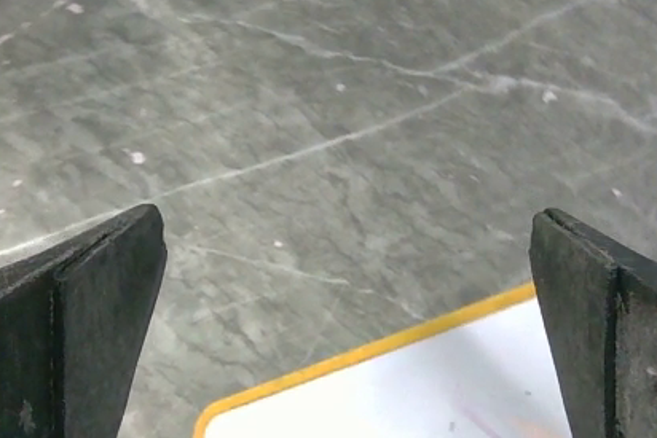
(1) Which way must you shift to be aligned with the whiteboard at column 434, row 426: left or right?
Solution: Right
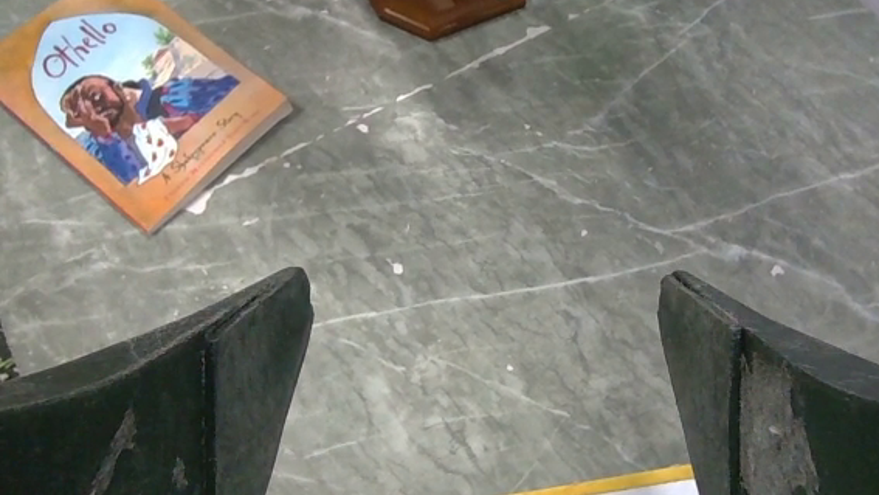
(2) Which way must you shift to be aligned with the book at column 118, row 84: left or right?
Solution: Left
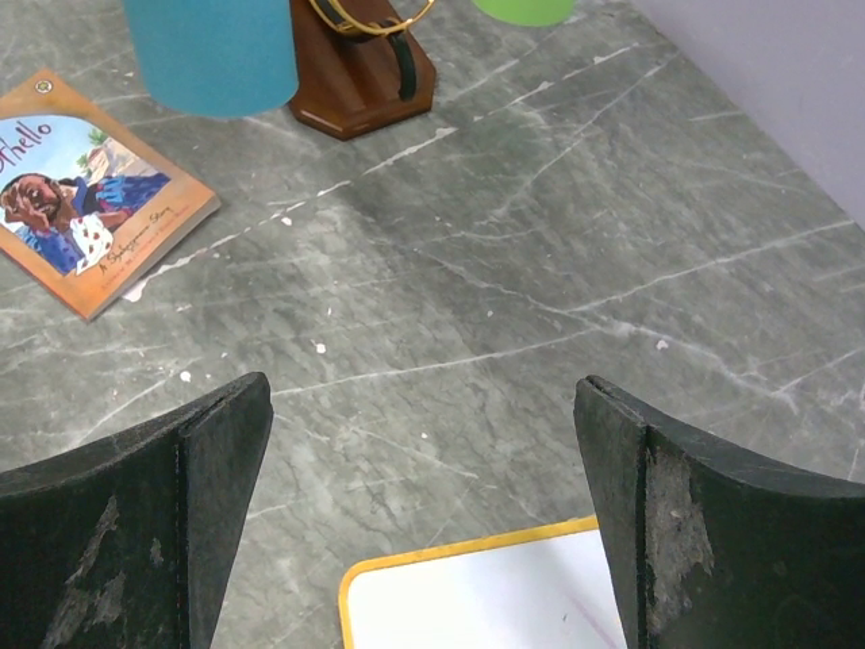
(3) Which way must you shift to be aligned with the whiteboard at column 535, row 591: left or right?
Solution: Right
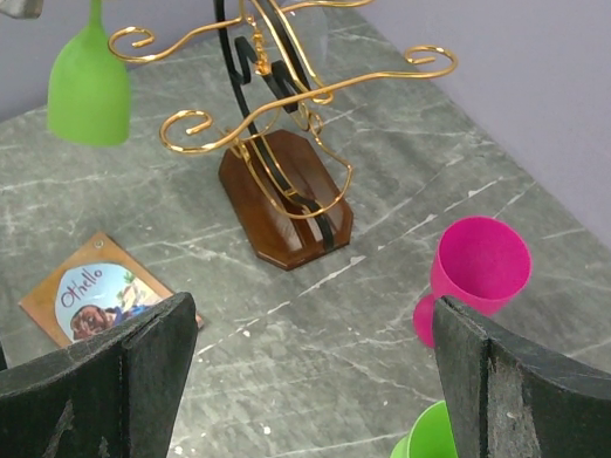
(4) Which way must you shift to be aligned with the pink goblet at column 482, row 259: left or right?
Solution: Right
